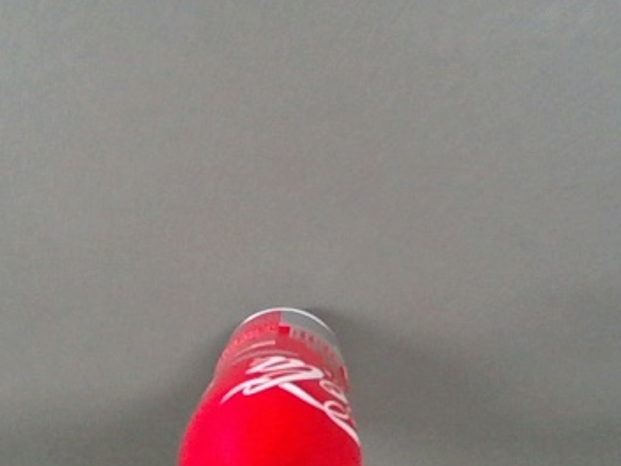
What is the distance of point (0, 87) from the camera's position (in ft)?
0.979

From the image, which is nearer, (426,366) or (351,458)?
(351,458)

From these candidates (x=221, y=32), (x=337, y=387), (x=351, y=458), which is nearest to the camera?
(x=351, y=458)

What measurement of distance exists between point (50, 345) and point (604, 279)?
25.5 cm

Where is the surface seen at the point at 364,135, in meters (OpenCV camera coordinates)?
(0.023, -0.042, 0.303)

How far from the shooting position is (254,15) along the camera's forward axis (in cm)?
29.9

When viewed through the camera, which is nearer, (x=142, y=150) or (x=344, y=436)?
(x=344, y=436)

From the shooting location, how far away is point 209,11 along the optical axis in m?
0.299

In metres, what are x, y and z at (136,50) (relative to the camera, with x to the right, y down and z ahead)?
(-0.075, -0.078, 0.299)

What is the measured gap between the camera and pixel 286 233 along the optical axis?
0.305m

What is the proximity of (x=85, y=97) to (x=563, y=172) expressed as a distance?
212 millimetres

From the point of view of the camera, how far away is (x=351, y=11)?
0.984 ft

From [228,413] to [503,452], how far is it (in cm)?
18.8

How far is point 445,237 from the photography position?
0.307 m

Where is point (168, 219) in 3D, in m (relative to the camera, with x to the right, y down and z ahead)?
(-0.063, -0.005, 0.304)

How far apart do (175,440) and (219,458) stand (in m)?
0.166

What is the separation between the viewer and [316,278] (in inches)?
12.08

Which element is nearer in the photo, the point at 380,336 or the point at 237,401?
the point at 237,401

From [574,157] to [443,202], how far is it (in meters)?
0.060

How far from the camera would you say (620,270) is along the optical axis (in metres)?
0.309

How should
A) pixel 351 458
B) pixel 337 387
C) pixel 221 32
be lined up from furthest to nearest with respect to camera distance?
pixel 221 32
pixel 337 387
pixel 351 458

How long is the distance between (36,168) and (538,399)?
9.90 inches

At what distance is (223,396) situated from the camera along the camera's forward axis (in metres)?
0.185
